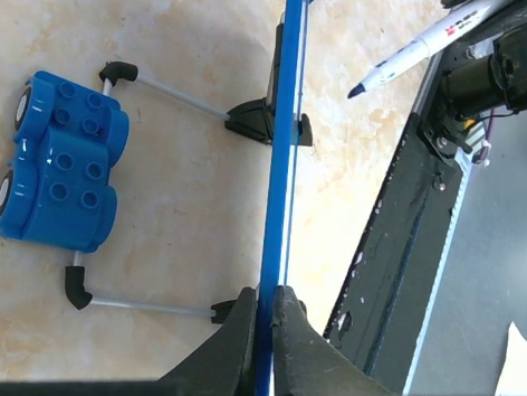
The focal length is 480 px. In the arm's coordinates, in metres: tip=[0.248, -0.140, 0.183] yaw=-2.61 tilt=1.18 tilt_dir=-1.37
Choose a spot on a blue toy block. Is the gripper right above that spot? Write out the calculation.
Blue toy block: at (56, 201)
Going straight down, the gripper lands at: (83, 314)
Offset right in the picture ≈ -0.032 m
Offset up in the picture ≈ 0.054 m
Picture right, in the arm's axes = (cos(yaw), sin(yaw)) = (cos(-2.61), sin(-2.61)) = (-0.862, -0.507)
Picture up, in the arm's axes = (-sin(yaw), cos(yaw)) = (0.507, -0.862)
Move = offset right * picture right + offset up * picture up = -0.032 * (-0.862, -0.507) + 0.054 * (0.507, -0.862) = (0.055, -0.030) m
Target = tip + move = (0.248, -0.140) + (0.055, -0.030) = (0.303, -0.170) m
Distance to move = sqrt(0.055^2 + (-0.030)^2) = 0.063 m
Lined up (within 0.02 m)? 0.063 >= 0.02, so no
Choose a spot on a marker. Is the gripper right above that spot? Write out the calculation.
Marker: at (477, 9)
Going straight down, the gripper lands at: (83, 314)
Offset right in the picture ≈ 0.073 m
Offset up in the picture ≈ 0.112 m
Picture right, in the arm's axes = (cos(yaw), sin(yaw)) = (cos(-2.61), sin(-2.61)) = (-0.862, -0.507)
Picture up, in the arm's axes = (-sin(yaw), cos(yaw)) = (0.507, -0.862)
Move = offset right * picture right + offset up * picture up = 0.073 * (-0.862, -0.507) + 0.112 * (0.507, -0.862) = (-0.006, -0.134) m
Target = tip + move = (0.248, -0.140) + (-0.006, -0.134) = (0.242, -0.274) m
Distance to move = sqrt((-0.006)^2 + (-0.134)^2) = 0.134 m
Lined up (within 0.02 m)? 0.134 >= 0.02, so no
